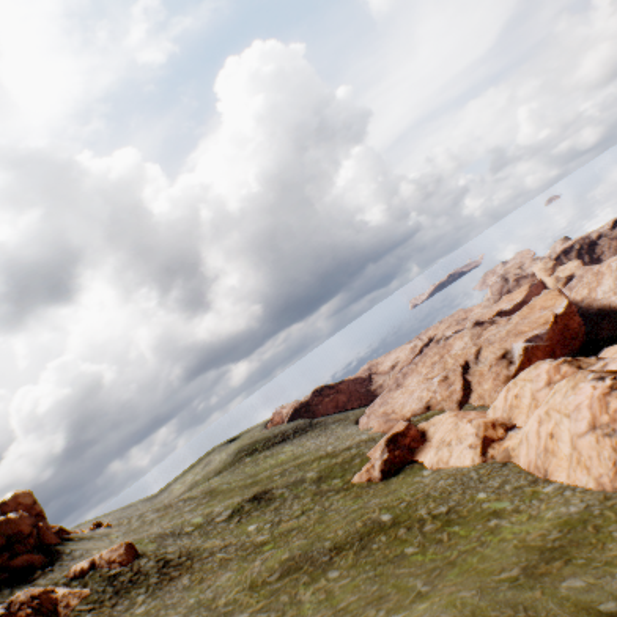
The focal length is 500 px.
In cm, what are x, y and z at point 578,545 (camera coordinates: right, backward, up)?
(1313, -2623, -1131)

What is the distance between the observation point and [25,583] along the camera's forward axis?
43.7 meters

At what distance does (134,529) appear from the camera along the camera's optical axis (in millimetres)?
59743

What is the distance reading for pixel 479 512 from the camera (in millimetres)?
35538

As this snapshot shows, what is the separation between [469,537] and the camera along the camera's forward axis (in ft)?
107

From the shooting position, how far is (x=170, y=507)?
67.1 meters

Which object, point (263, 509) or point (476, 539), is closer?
point (476, 539)

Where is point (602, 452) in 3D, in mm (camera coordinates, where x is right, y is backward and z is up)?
(18753, -33731, -8946)

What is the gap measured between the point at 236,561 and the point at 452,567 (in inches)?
748

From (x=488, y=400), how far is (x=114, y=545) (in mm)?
46009

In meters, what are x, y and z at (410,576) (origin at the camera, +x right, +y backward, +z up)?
(5.53, -29.56, -14.41)

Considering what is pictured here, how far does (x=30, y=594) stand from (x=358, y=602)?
25.9 meters

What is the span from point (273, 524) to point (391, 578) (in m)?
19.5

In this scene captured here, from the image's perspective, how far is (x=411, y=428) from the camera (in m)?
62.0

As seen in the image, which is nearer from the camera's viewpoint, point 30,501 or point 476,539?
point 476,539

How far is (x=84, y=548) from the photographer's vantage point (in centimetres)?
4954

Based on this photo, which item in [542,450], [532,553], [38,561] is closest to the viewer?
[532,553]

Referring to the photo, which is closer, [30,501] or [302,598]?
[302,598]

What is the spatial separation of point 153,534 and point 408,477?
82.1 ft

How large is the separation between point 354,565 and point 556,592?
48.4 feet

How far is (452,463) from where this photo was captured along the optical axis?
4903 centimetres

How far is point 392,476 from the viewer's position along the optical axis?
5314 centimetres

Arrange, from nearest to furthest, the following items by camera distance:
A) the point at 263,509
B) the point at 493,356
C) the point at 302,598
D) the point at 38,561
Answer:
the point at 302,598, the point at 38,561, the point at 263,509, the point at 493,356
